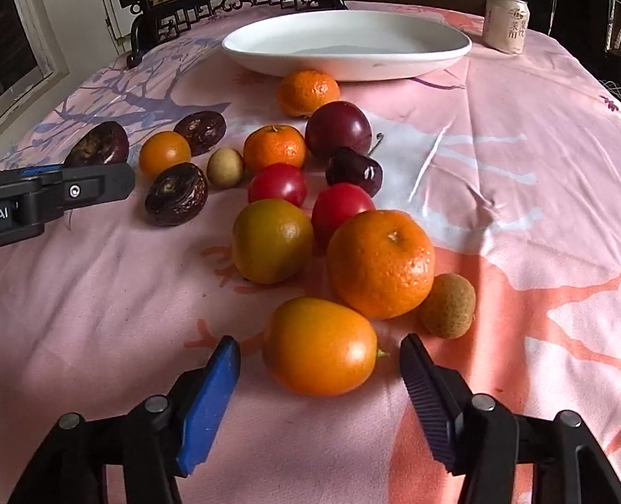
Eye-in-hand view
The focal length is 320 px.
is the point at <195, 304> more distant from the lens than the point at <331, 263>
yep
From this vantage point, how far off is the point at <372, 391> in mm? Roughly is fine.
113
Based on this photo, what's the distance between the point at <138, 311> and the point at <412, 387> in mm? Roughly is fine.
132
Give the depth of the point at <139, 413> relative to the camera. I need it in mm. Roughly is fine.
68
Estimate how far from the lens the point at <412, 387> is. I need it in mm. Roughly is fine.
97
Using depth, how far is the point at <438, 66> from the point at <372, 391> in mm? Roughly is fine.
242
So how far away from us is the point at <438, 66> in this picture in mm? Roughly is fine.
213
